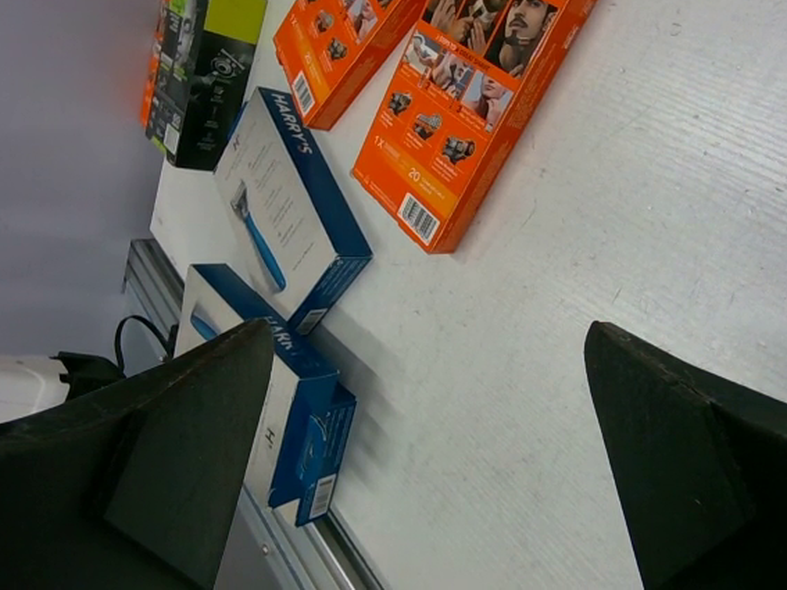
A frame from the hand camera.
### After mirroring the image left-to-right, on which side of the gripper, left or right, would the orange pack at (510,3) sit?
left

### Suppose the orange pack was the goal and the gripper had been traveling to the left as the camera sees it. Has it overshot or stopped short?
overshot

